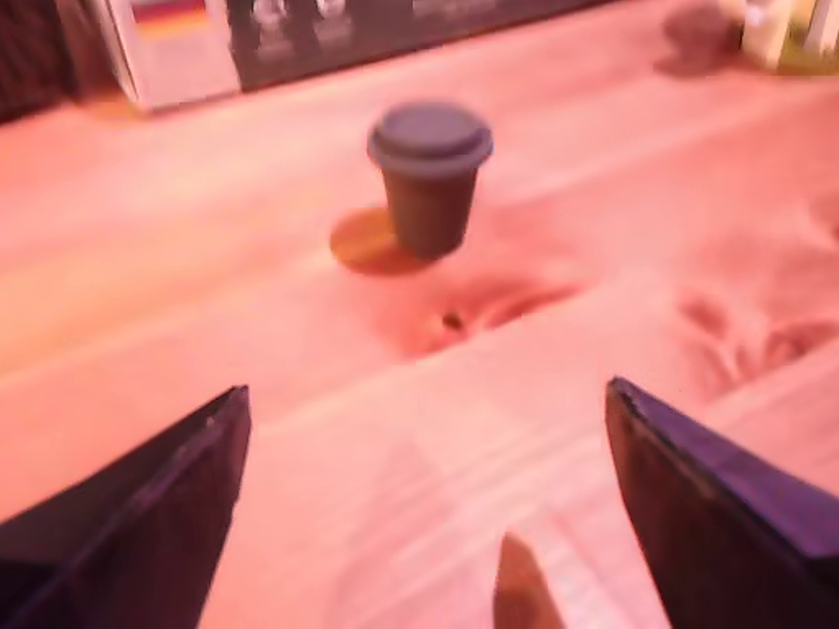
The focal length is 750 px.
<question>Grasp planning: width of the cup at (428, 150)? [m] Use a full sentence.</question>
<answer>A grasp on the cup at (428, 150) requires a jaw opening of about 0.029 m.</answer>
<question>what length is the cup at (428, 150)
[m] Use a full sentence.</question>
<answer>Lengthwise, the cup at (428, 150) comes in at around 0.042 m.</answer>
